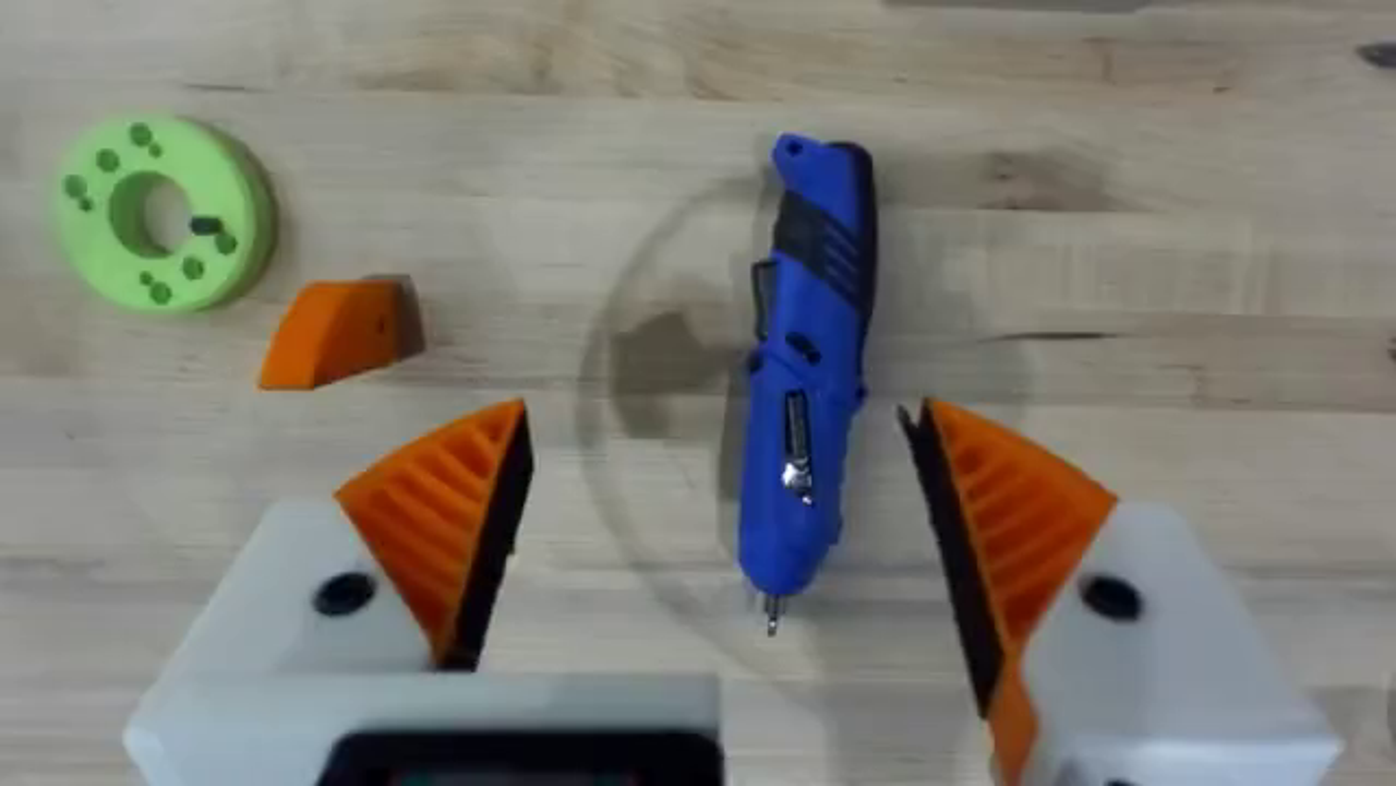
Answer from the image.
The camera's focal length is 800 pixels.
The image puts the blue screwdriver near [797, 374] at a depth of 0.343 metres.
The distance between the lens and the lime-green disc near [162, 212] is 0.372 metres.
A grasp on the blue screwdriver near [797, 374] requires a jaw opening of about 0.051 metres.
The estimated distance from the blue screwdriver near [797, 374] to the lime-green disc near [162, 212] is 0.304 metres.
Lengthwise, the blue screwdriver near [797, 374] comes in at around 0.197 metres.
